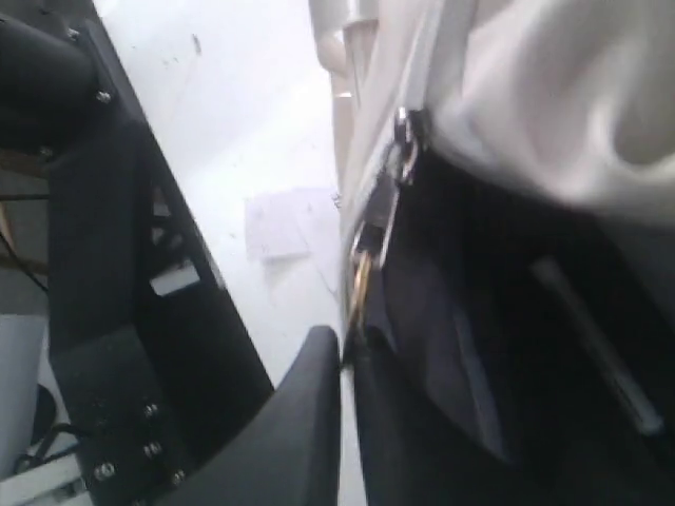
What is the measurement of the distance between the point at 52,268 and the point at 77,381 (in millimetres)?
131

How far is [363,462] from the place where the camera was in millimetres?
101

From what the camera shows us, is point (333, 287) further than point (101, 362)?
No

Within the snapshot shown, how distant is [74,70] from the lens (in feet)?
1.378

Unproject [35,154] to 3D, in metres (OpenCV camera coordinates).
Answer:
(-0.260, -0.067, 0.453)

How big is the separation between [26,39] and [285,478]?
0.423m

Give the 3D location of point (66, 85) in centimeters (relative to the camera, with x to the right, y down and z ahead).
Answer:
(-21.2, -11.5, 41.3)

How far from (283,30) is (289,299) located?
201 millimetres

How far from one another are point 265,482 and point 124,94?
1.437 feet

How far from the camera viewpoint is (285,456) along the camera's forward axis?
7.0 cm

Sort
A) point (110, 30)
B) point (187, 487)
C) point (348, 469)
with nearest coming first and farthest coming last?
point (187, 487) → point (348, 469) → point (110, 30)

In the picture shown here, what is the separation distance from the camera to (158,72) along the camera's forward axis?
44.1cm

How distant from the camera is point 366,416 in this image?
0.088 m

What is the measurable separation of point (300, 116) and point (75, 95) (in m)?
0.190

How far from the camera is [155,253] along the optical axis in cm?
47.0

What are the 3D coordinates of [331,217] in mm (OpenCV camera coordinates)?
(-3, -10, 361)

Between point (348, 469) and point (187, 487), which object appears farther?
point (348, 469)

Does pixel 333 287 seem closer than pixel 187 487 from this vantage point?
No

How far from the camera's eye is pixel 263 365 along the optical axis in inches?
14.94

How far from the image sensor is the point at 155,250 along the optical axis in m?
0.469

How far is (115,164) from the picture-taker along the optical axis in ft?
1.462

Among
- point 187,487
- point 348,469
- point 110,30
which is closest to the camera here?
point 187,487

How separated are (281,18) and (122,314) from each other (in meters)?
0.299
